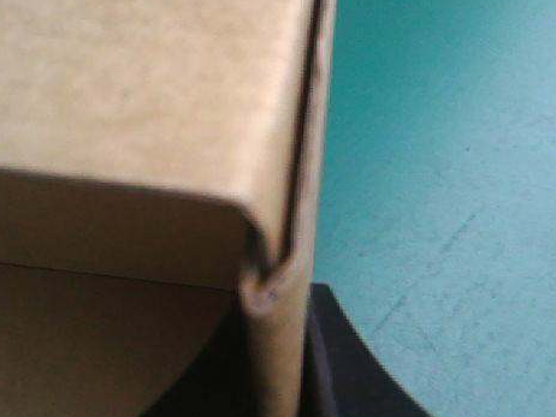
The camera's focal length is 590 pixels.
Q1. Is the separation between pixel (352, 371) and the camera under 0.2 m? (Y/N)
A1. Y

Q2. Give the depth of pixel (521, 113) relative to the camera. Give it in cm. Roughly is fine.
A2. Looks like 30 cm.

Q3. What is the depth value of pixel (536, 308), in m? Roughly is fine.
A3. Pixel (536, 308) sits about 0.25 m away.

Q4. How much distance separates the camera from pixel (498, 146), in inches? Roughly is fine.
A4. About 11 in.

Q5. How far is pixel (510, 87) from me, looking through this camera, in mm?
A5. I'd estimate 307 mm.

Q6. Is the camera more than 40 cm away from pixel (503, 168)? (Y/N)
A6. N

